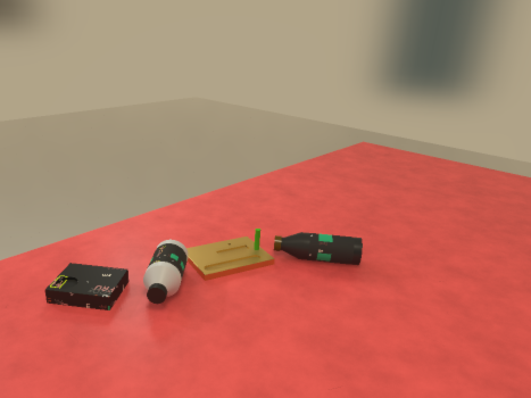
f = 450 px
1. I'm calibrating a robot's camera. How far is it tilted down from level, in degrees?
21
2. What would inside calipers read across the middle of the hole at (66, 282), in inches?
1.4
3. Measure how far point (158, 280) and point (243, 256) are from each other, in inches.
8.2
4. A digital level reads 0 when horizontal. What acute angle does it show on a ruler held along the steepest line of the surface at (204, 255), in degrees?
0
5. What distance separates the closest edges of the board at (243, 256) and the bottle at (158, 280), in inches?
0.6
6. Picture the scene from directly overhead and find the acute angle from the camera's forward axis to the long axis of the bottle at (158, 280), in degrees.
2
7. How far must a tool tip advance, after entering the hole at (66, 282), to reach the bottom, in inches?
0.2
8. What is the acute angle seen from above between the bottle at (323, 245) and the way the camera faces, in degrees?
88
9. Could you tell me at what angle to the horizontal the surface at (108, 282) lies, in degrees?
1
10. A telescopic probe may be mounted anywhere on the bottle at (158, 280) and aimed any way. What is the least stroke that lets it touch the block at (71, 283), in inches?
1.4
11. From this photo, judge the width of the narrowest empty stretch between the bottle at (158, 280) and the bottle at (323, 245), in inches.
6.7
